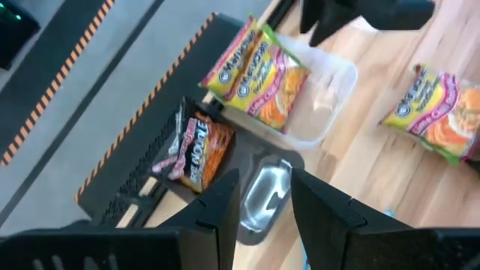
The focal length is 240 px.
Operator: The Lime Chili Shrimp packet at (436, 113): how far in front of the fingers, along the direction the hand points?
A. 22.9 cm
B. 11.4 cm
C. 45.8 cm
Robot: A
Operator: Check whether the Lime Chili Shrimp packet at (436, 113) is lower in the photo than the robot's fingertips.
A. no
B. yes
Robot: A
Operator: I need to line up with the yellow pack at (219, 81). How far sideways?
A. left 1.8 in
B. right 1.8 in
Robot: A
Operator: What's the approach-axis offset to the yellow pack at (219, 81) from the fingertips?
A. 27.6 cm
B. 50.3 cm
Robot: A
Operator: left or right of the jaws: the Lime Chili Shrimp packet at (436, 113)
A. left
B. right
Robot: B
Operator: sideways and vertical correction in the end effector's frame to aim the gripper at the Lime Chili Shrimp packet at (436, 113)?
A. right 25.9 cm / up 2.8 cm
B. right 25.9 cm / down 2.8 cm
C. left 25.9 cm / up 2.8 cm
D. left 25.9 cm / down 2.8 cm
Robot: B
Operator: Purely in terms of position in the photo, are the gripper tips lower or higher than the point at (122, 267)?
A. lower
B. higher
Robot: B
